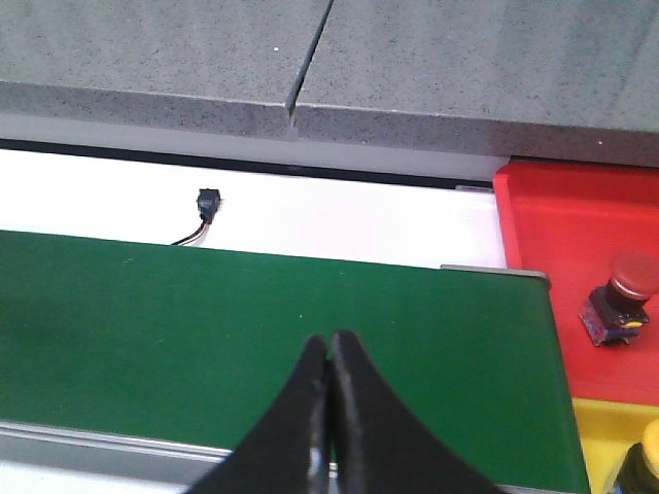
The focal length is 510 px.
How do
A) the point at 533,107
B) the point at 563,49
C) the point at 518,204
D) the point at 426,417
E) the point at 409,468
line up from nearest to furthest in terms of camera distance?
the point at 409,468
the point at 426,417
the point at 533,107
the point at 518,204
the point at 563,49

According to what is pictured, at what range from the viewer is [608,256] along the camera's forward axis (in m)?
0.478

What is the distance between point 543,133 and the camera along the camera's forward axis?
0.472 meters

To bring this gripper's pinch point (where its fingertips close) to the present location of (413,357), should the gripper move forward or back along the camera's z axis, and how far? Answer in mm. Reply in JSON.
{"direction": "forward", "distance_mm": 213}

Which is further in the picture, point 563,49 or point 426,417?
point 563,49

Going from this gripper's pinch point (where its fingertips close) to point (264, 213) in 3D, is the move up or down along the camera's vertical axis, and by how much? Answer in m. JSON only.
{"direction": "up", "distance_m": 0.054}

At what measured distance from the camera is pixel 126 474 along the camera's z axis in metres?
0.341

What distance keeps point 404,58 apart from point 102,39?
33.8 centimetres

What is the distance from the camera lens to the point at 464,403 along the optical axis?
30.8cm

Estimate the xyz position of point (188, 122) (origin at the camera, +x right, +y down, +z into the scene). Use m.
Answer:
(-0.140, -0.115, 0.520)

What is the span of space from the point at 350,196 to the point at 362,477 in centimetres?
48.3

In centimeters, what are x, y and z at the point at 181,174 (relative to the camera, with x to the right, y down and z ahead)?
(-16.1, -6.8, 56.4)

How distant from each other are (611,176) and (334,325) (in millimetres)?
338

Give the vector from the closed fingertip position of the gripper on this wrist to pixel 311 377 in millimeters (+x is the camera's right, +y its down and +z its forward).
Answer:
(-6, -6, -24)

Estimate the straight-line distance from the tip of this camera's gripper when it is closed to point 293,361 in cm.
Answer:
21.8

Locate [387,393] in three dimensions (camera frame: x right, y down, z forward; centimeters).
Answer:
(1.0, 2.7, 8.7)

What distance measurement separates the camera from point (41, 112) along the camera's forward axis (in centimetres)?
54.0

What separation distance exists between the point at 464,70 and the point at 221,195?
287 millimetres

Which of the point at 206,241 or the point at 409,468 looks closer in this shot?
the point at 409,468

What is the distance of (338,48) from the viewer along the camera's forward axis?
564mm

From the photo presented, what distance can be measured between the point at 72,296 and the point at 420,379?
0.247 m

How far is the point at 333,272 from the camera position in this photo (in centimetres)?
37.6

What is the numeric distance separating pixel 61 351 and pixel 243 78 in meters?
0.313

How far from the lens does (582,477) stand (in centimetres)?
27.8

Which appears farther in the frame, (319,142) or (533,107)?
(319,142)

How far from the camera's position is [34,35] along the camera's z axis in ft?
1.919

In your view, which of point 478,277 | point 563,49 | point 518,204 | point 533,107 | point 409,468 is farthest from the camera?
point 563,49
